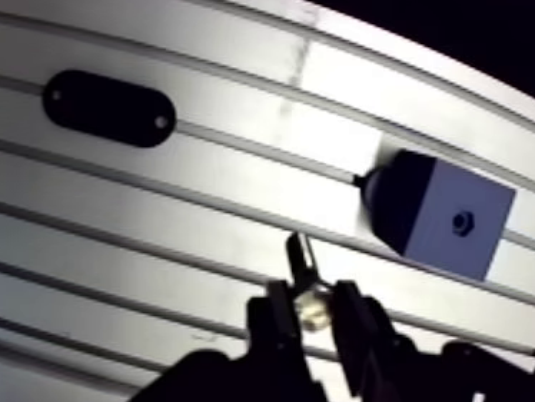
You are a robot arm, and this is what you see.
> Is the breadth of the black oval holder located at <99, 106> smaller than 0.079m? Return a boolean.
true
